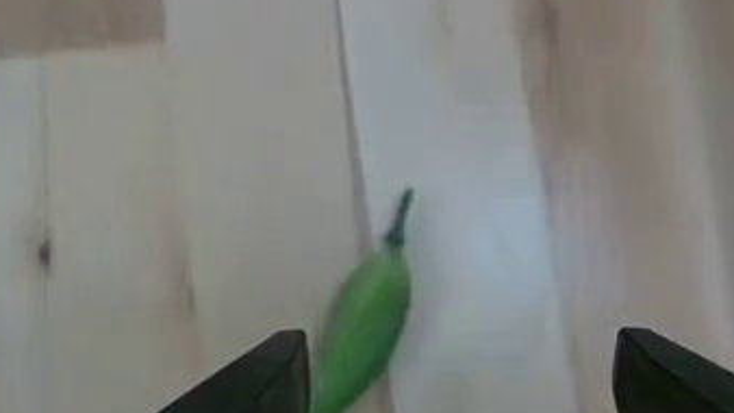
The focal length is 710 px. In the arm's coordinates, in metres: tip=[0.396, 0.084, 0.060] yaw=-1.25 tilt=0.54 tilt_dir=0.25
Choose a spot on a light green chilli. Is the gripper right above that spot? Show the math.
Light green chilli: at (361, 320)
Spot straight below the gripper: (429, 365)
Error right in the image ≈ -0.016 m
Error up in the image ≈ 0.009 m
Image right, in the arm's axes = (cos(yaw), sin(yaw)) = (cos(-1.25), sin(-1.25)) = (0.315, -0.949)
Image up, in the arm's axes = (-sin(yaw), cos(yaw)) = (0.949, 0.315)
Move = error right × image right + error up × image up = -0.016 × (0.315, -0.949) + 0.009 × (0.949, 0.315) = (0.004, 0.018) m
Goal = tip + move = (0.396, 0.084) + (0.004, 0.018) = (0.400, 0.102) m
Length of the move = √(0.004² + 0.018²) = 0.018 m
Lined up (within 0.02 m)? 0.018 < 0.02, so yes
